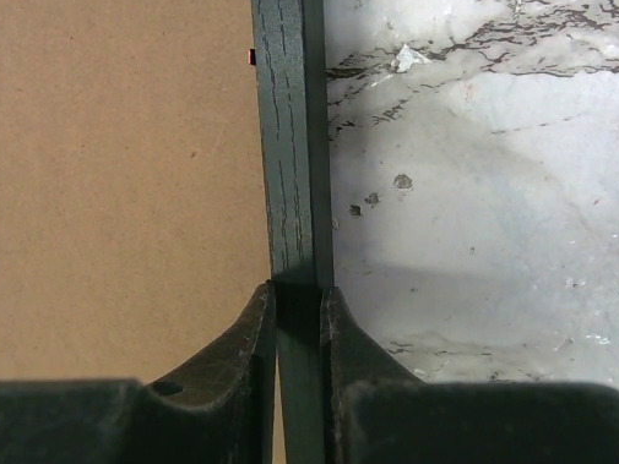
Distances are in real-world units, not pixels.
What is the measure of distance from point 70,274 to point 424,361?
0.492ft

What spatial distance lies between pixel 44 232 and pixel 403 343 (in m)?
0.154

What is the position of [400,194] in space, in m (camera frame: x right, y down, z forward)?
(0.030, -0.012, 0.157)

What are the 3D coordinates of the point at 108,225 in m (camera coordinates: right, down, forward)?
(-0.080, -0.002, 0.193)

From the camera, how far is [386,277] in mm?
166

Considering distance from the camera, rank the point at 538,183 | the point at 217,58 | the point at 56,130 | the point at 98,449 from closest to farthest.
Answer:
the point at 98,449 < the point at 538,183 < the point at 217,58 < the point at 56,130

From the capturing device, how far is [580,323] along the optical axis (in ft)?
0.483

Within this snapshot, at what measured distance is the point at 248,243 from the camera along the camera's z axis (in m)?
0.177

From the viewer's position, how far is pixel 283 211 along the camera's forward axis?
150mm

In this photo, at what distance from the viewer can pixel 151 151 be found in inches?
7.06

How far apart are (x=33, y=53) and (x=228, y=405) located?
17.9cm

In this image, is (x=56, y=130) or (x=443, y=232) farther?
(x=56, y=130)

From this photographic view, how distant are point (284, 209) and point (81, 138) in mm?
93

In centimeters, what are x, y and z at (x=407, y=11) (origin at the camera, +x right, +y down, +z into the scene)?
(2.9, -6.5, 14.1)

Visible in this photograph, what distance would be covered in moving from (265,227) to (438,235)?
0.199 feet

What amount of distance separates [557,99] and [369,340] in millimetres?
90

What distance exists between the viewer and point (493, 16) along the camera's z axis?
0.436 feet

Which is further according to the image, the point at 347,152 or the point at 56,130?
the point at 56,130

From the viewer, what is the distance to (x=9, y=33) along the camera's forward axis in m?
0.186

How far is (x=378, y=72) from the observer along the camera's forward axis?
0.148 meters

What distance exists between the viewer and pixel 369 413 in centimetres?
3.3

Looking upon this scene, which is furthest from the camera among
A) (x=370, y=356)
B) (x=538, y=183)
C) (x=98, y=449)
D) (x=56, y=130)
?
(x=56, y=130)

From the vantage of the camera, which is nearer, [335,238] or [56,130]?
[335,238]
